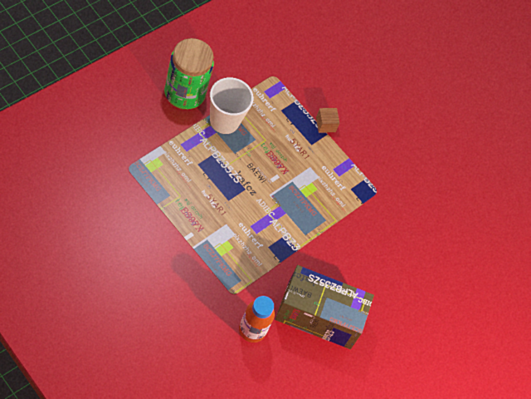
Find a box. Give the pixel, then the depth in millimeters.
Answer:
(324,307), 1886 millimeters

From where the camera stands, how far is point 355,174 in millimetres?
2080

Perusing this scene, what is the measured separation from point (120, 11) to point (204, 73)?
1.095m

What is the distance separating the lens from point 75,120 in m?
2.034

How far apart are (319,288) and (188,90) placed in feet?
1.274

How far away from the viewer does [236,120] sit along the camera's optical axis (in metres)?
2.023

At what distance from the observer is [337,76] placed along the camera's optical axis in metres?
2.163

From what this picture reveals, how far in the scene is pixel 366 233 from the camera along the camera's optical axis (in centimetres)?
203.5

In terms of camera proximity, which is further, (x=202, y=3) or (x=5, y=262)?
(x=202, y=3)

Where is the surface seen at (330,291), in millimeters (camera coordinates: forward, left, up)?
(1899, -98, -138)

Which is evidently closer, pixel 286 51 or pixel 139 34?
pixel 286 51

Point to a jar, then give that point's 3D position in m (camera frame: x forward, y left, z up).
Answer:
[189,73], at (1.983, 0.119, 0.197)

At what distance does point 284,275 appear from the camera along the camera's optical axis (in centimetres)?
197.7

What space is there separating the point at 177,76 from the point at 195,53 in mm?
47

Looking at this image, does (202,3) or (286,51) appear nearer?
(286,51)

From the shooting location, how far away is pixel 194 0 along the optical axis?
3082 mm

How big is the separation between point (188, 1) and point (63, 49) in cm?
33.8

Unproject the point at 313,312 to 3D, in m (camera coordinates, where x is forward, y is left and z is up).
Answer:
(1.878, -0.071, -0.168)

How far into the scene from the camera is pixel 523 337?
6.568 ft
